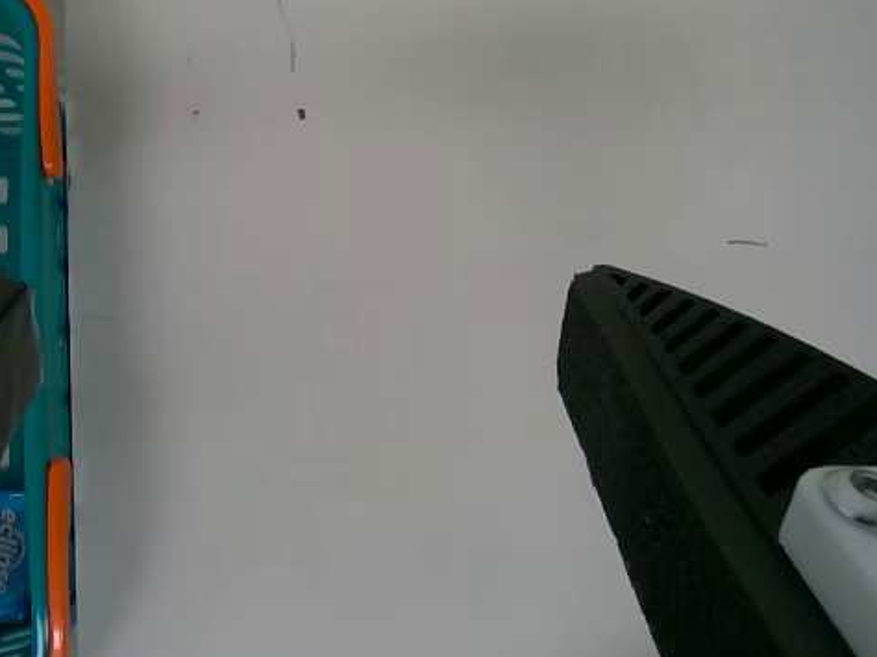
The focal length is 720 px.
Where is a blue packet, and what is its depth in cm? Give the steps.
Pixel: (0, 559)
Edge pixels: (0, 489), (0, 622)
Size in pixels = 622 - 489 = 133 px
Real size ≈ 7.7 cm
Distance = focal length × real size / size in pixels = 720 × 7.7 / 133 = 41.7 cm
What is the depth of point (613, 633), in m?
0.341
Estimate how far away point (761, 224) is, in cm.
39.9
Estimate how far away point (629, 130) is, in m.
0.409
